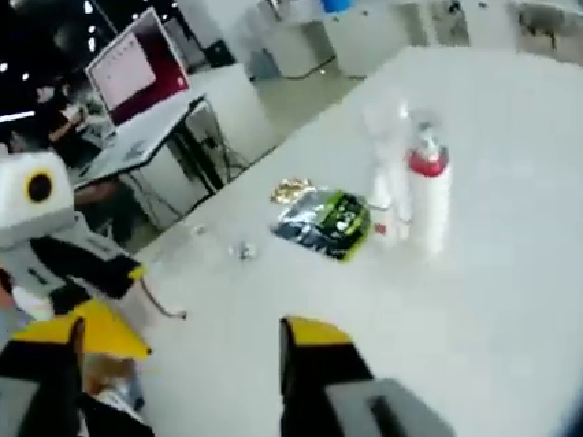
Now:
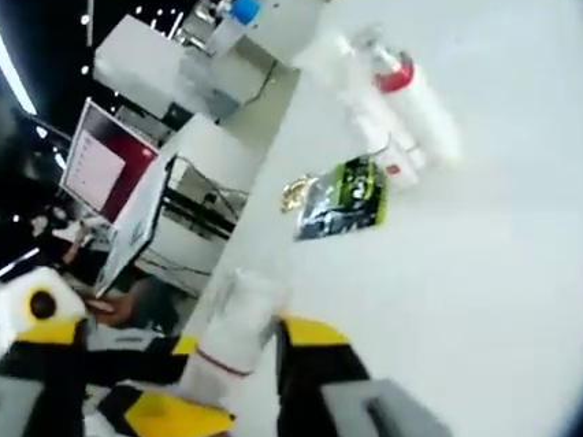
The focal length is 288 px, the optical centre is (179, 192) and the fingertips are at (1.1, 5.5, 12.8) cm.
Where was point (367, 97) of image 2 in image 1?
[395, 163]
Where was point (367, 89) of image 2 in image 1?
[399, 157]
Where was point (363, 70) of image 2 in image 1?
[406, 139]
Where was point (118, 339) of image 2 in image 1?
[89, 240]
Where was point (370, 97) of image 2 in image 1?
[397, 164]
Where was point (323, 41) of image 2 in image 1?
[389, 98]
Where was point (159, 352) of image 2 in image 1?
[117, 269]
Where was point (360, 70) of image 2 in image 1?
[404, 137]
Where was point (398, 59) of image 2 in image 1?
[439, 151]
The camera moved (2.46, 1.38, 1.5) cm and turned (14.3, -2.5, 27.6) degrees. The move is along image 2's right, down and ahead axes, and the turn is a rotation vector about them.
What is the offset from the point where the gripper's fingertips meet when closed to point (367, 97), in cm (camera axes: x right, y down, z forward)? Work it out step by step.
Same point in image 1: (395, 163)
Lens distortion: too large to triangulate
Depth ≈ 21.1 cm
Right of the camera ≈ 17.1 cm
Down from the camera ≈ -8.6 cm
From the fingertips = (right, down, depth) - fingertips = (17.1, -8.6, 21.1) - (1.1, 5.5, 12.8) = (16.0, -14.1, 8.3) cm
Would closing now pinch that exact spot? no
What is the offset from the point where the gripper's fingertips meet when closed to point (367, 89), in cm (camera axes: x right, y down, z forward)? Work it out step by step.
Same point in image 1: (399, 157)
Lens distortion: too large to triangulate
Depth ≈ 20.7 cm
Right of the camera ≈ 17.0 cm
Down from the camera ≈ -9.3 cm
From the fingertips = (right, down, depth) - fingertips = (17.0, -9.3, 20.7) - (1.1, 5.5, 12.8) = (15.9, -14.8, 7.9) cm
Would closing now pinch that exact spot? no
